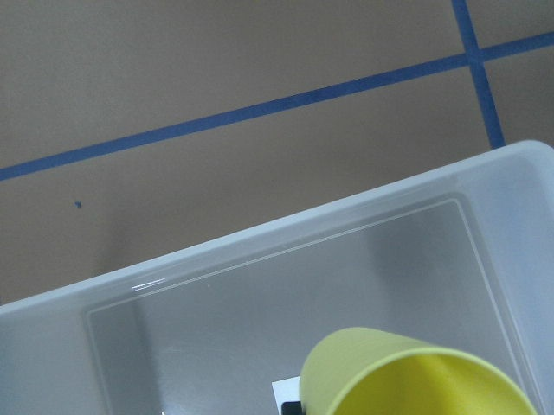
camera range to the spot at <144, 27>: 32.5 centimeters
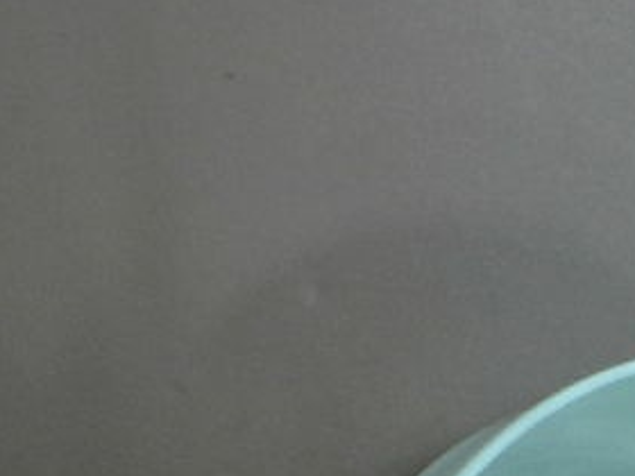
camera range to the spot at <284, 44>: 18.8 centimeters
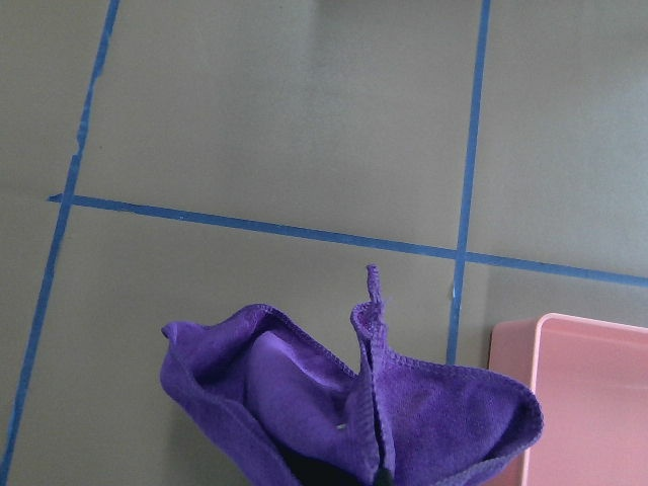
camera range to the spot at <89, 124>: 48.1 centimeters
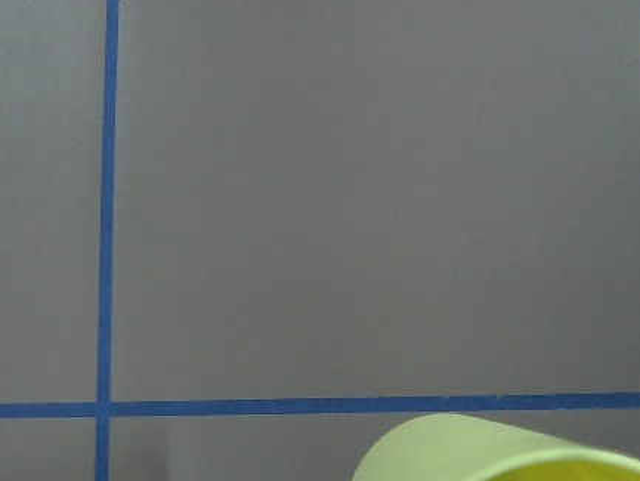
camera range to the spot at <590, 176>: 46.9 centimeters
